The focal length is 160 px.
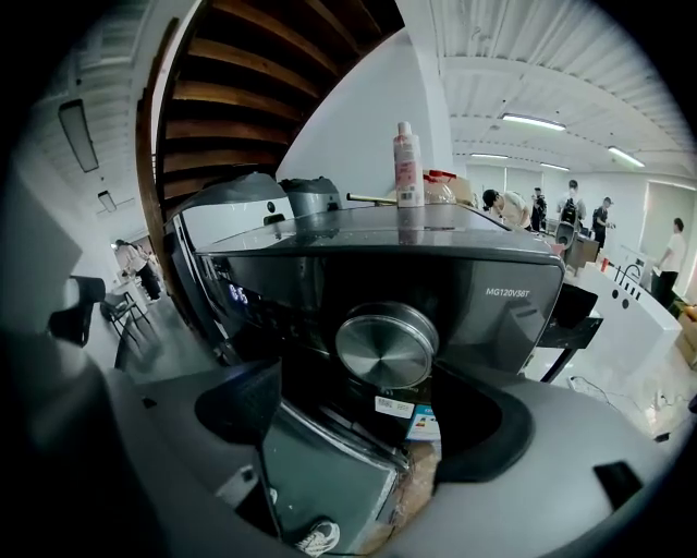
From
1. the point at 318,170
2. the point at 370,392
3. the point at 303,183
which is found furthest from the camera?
the point at 318,170

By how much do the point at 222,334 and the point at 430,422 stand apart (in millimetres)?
1003

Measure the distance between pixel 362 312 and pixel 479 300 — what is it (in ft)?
0.217

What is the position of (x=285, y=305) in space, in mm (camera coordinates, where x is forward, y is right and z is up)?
(140, -59, -23)

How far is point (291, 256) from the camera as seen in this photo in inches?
4.97

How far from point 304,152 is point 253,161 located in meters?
0.515

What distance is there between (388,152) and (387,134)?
0.506 feet

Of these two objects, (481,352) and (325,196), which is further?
(325,196)

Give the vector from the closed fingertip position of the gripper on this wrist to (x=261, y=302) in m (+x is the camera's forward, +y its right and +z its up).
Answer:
(0.038, -0.078, 0.032)

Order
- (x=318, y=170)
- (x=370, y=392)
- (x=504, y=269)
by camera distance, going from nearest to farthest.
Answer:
1. (x=504, y=269)
2. (x=370, y=392)
3. (x=318, y=170)

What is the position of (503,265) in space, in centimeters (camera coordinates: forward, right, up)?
(6.5, 7.6, 0.8)

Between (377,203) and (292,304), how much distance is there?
2.682 ft

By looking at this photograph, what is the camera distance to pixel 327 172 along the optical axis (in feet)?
4.698

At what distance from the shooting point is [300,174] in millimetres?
1517

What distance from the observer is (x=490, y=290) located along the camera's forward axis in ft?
0.234

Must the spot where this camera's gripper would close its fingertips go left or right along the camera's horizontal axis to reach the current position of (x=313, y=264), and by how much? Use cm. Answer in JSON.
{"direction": "left", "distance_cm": 2.1}

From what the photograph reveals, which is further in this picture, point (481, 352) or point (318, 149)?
point (318, 149)

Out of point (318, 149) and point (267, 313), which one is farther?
point (318, 149)

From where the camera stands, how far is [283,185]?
3.375 feet

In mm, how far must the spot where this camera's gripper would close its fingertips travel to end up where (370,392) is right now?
66

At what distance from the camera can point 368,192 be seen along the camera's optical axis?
142.0 centimetres

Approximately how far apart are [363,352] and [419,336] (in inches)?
1.45

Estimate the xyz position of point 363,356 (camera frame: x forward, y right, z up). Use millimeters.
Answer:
(98, 7, -48)

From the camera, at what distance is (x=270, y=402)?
6.5cm

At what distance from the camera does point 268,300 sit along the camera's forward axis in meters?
0.140

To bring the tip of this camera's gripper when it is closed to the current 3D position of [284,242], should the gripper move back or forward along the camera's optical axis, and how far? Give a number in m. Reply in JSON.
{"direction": "forward", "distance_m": 0.029}

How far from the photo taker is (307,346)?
0.151 meters
